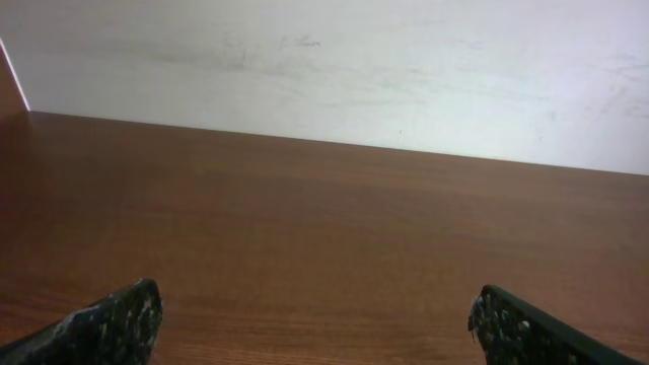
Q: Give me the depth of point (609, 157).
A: I'd say 62.8 cm.
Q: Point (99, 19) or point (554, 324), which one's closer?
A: Closer: point (554, 324)
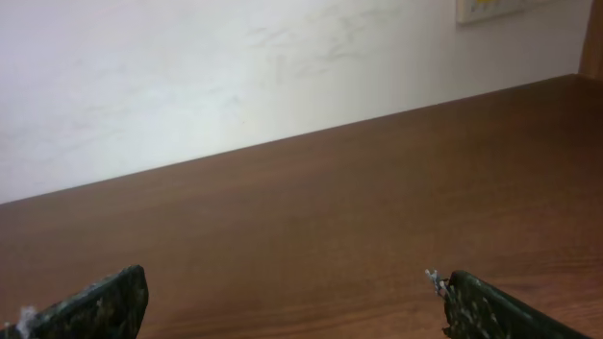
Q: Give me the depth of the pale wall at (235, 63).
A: I'd say 55.4 cm.
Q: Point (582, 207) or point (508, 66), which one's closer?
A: Closer: point (582, 207)
